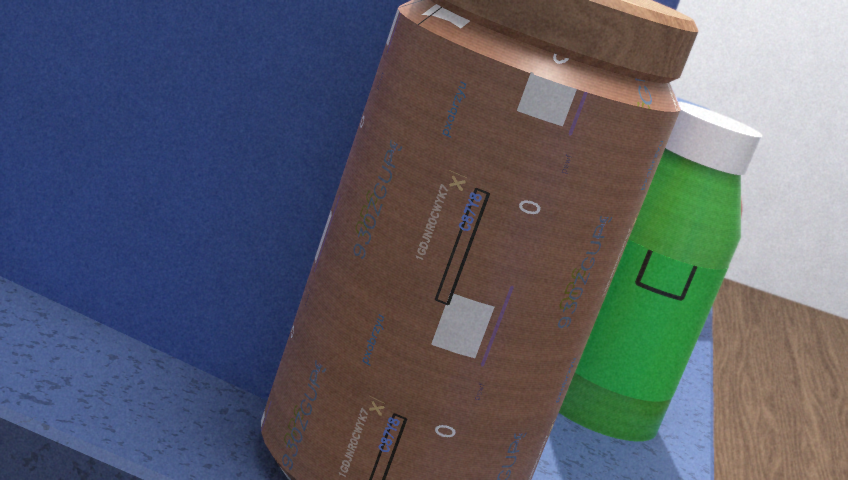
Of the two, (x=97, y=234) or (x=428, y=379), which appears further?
(x=97, y=234)

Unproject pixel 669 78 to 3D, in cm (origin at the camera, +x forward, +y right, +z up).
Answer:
(28.9, 5.5, 3.6)

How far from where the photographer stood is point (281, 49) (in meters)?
0.337

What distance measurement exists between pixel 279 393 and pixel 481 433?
53mm

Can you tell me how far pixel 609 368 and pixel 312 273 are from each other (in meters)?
0.133

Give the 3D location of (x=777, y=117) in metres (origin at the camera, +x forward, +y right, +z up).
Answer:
(3.288, 0.903, 0.313)

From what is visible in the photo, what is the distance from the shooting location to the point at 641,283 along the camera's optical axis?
403mm

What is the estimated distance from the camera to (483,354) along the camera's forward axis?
289 millimetres

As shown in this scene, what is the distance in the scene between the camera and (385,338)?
11.46 inches

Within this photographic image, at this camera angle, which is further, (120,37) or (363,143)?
(120,37)

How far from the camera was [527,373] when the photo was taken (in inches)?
11.63

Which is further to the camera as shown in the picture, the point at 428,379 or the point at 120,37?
the point at 120,37

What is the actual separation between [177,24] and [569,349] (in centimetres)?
13.7

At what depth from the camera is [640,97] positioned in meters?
0.281

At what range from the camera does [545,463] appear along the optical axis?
38.0cm

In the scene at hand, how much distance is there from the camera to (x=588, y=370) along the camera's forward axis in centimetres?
41.4

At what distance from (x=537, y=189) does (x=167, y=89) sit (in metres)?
0.121

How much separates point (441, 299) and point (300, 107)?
0.080 metres

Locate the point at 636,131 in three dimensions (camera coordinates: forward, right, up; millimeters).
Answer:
(282, 47, 24)

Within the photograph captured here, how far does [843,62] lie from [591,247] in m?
3.159

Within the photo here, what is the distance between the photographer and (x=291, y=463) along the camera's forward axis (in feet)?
1.012
